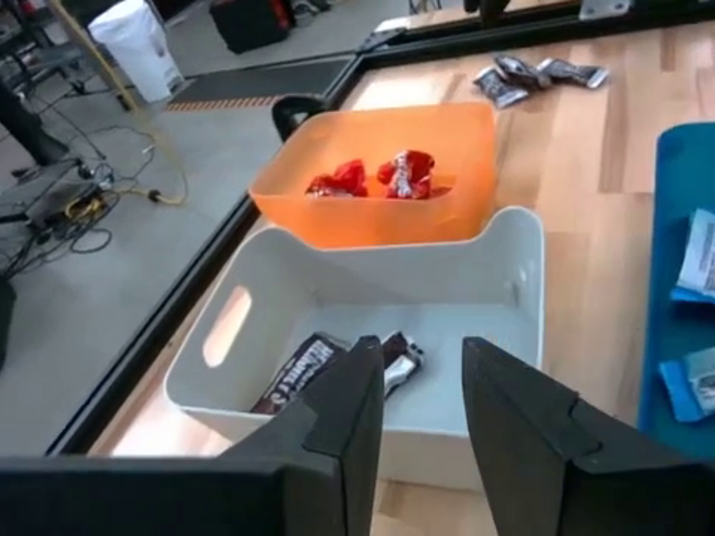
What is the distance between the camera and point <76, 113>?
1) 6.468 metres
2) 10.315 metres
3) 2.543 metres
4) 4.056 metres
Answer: 4)
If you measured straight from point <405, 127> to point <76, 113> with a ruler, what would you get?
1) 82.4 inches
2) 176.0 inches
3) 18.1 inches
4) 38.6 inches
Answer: 2)
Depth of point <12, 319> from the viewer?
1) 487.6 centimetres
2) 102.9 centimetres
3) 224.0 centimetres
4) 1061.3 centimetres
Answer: 3)
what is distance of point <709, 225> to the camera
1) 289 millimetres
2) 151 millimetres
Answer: 1)
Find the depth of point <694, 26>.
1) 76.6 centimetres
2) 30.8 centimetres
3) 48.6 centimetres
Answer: 3)
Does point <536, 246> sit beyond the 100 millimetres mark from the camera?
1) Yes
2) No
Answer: 1)
